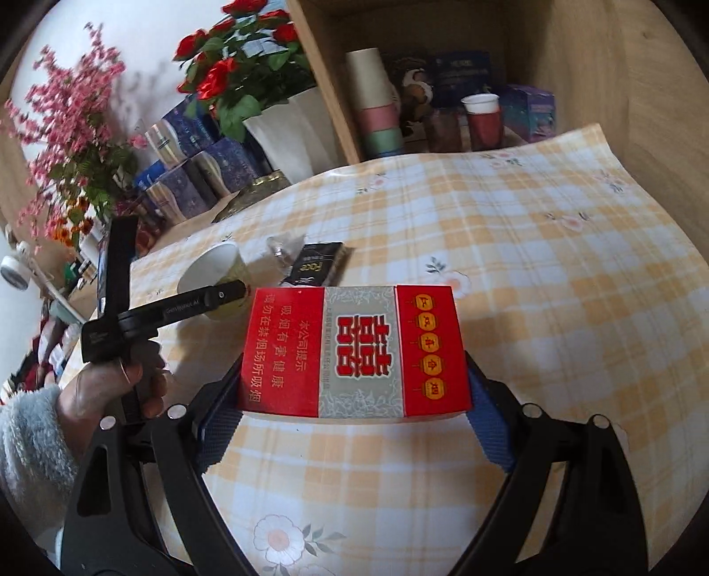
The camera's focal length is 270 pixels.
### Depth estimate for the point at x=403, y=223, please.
Maybe 0.297 m.

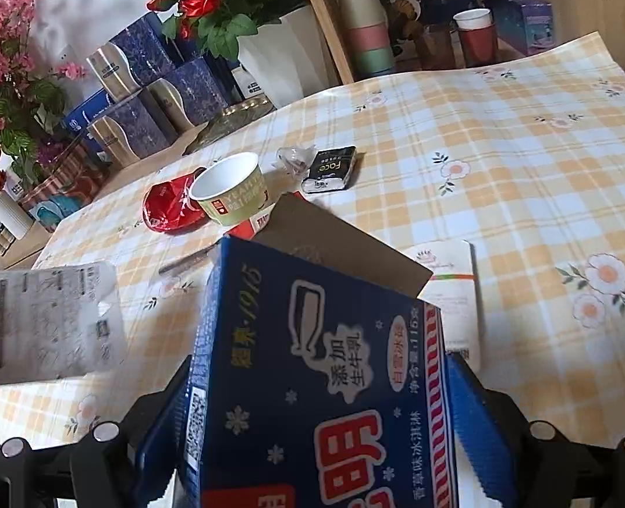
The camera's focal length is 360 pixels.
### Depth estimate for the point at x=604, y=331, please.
Maybe 0.173 m.

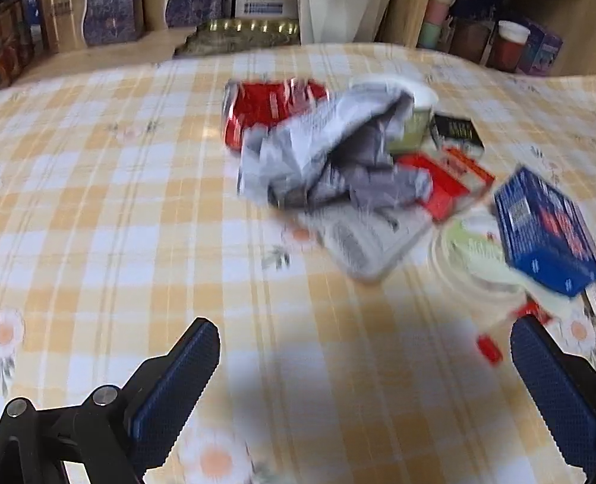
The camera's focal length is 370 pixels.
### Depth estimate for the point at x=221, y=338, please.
Maybe 0.213 m.

